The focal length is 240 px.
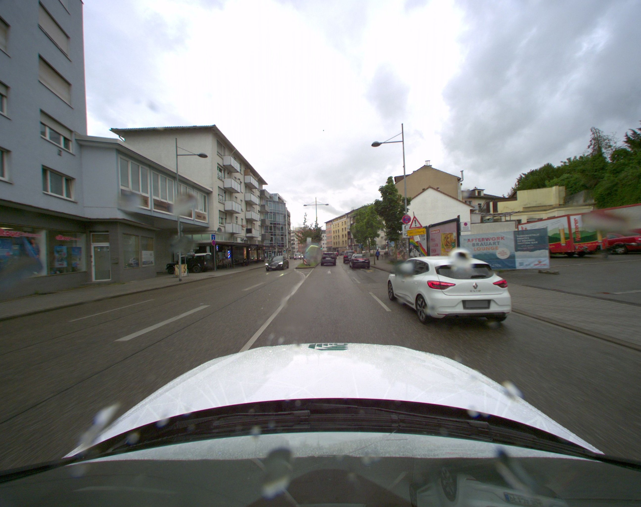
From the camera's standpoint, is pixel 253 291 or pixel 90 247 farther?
pixel 90 247

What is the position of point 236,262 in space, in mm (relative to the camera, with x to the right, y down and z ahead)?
(-12430, 1477, 33638)

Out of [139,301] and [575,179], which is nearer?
[139,301]

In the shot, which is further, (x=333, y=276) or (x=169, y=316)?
(x=333, y=276)

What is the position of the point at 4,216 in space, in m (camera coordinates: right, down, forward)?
(-13.38, -1.45, 10.02)

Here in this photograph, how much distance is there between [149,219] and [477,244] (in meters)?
24.1

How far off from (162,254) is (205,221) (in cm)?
646

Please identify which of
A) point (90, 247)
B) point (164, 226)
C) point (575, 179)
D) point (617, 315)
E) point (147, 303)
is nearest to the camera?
point (617, 315)

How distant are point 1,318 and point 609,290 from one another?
60.2 ft

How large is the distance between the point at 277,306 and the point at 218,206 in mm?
25354

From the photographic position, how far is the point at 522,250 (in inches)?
437

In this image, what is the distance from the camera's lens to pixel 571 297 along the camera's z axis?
21.7 ft

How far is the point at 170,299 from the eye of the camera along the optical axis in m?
8.93

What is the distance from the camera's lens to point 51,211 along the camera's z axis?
1174cm

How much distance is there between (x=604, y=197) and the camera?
3371 cm

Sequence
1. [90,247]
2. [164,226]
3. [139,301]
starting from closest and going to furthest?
[139,301]
[90,247]
[164,226]

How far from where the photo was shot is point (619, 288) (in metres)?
7.18

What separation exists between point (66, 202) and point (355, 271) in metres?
18.3

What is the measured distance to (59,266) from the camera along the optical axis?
1470 centimetres

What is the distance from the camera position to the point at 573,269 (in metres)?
10.4

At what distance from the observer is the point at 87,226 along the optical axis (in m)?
14.9

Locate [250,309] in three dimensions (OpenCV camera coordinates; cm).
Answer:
(-203, 153, 650)

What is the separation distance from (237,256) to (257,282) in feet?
75.0
